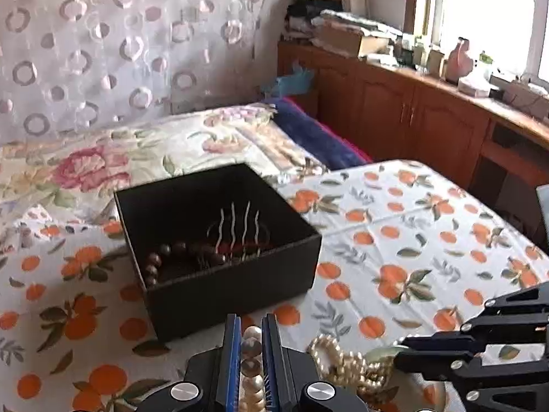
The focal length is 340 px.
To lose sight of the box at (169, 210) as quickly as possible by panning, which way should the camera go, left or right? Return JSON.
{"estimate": "right"}
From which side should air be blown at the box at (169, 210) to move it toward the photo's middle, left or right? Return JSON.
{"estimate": "left"}
